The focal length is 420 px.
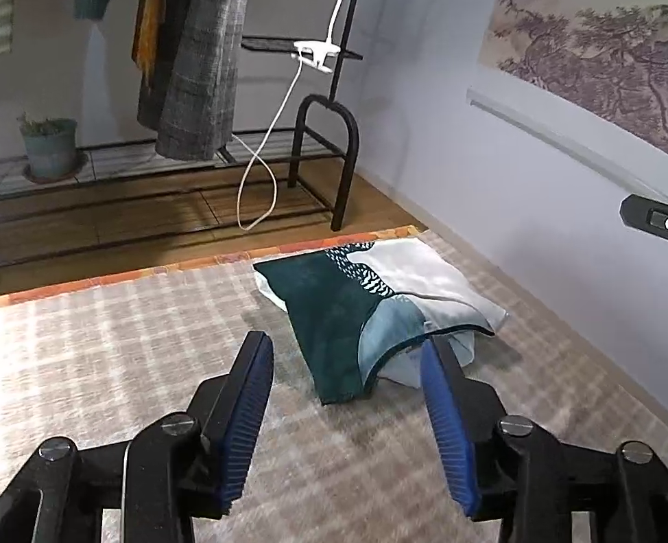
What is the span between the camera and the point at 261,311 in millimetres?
542

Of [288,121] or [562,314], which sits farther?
[288,121]

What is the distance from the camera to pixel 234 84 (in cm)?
92.8

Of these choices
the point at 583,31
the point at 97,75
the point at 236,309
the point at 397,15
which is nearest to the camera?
the point at 236,309

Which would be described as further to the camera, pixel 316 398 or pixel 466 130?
pixel 466 130

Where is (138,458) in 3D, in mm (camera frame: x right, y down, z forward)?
(-37, 36, 68)

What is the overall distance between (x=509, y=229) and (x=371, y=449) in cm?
99.6

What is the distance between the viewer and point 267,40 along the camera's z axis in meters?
1.022

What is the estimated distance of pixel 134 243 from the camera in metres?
1.103

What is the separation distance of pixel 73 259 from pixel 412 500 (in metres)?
1.020

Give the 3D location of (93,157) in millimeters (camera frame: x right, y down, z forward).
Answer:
(-660, -298, 992)

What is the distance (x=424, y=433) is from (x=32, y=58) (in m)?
1.443

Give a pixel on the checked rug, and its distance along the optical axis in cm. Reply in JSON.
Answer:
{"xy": [81, 351], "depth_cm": 42.0}

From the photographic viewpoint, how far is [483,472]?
71 millimetres

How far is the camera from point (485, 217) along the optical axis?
4.204ft

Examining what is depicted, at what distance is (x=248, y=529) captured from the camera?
31.6 centimetres

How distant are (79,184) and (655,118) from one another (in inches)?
55.68

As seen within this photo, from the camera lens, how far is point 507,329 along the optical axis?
1.993 feet
